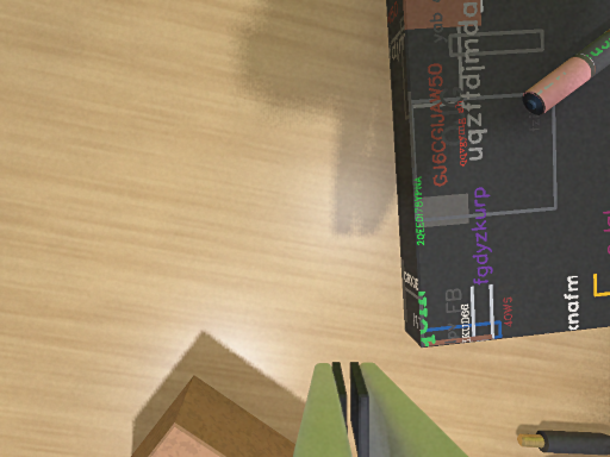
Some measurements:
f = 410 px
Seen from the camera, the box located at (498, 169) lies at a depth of 16.0 cm.
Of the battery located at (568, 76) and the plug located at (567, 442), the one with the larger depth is the plug.
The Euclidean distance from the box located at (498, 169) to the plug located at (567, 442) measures 13.2 cm.
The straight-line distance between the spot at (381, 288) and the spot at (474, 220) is 4.9 cm.
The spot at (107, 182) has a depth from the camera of 16.9 cm.
